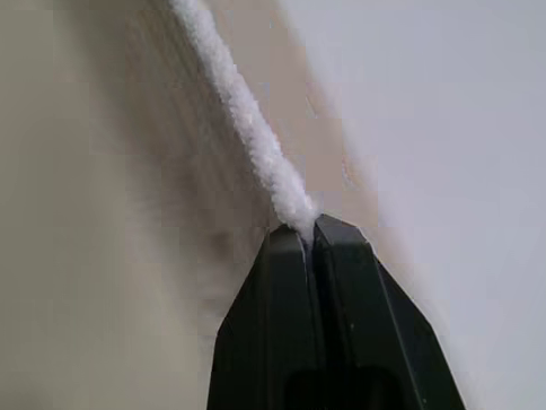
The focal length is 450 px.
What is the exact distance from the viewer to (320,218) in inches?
3.46

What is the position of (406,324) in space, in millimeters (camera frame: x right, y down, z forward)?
(19, 17, 65)

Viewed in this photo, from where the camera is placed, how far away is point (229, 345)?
0.206 ft

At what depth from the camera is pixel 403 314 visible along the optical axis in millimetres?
66

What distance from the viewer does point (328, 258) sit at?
7.3 centimetres

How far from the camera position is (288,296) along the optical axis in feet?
0.219

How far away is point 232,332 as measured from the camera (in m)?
0.064

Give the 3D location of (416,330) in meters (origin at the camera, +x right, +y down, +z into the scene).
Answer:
(0.021, 0.018, 0.064)

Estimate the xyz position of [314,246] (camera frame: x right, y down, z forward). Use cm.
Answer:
(0.8, 0.8, 8.1)

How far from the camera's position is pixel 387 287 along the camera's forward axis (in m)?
0.069

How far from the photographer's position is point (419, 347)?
6.2 centimetres

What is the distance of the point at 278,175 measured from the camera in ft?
0.313
